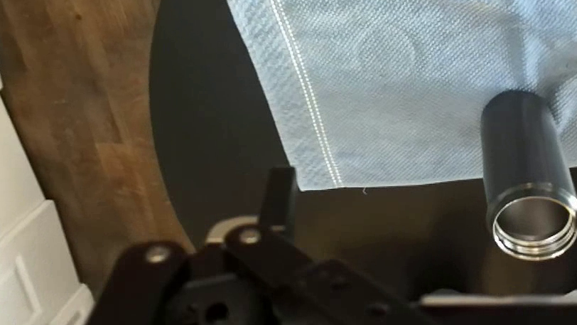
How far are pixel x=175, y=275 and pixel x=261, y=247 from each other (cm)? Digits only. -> 1.8
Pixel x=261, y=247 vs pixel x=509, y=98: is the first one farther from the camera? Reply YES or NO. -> NO
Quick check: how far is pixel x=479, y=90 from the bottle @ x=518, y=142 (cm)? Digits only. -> 11.9
